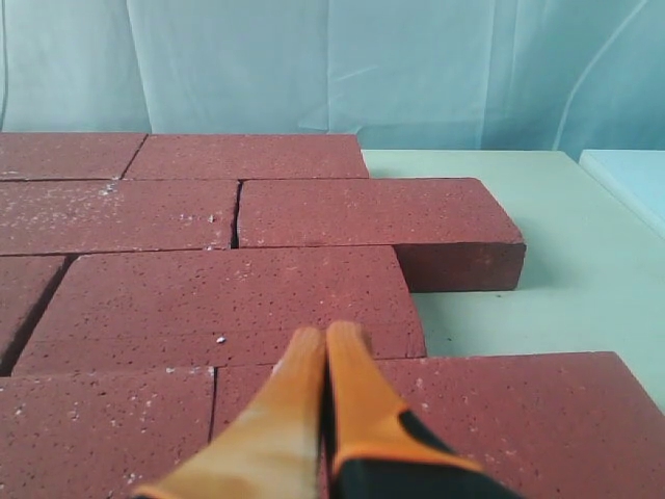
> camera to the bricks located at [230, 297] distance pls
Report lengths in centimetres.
34.4cm
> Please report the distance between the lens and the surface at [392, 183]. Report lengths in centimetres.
49.6cm
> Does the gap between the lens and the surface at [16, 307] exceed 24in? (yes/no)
no
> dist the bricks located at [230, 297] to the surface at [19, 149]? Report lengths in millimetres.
341mm
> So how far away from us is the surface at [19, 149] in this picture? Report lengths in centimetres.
53.3cm
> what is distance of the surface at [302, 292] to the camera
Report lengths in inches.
13.8in
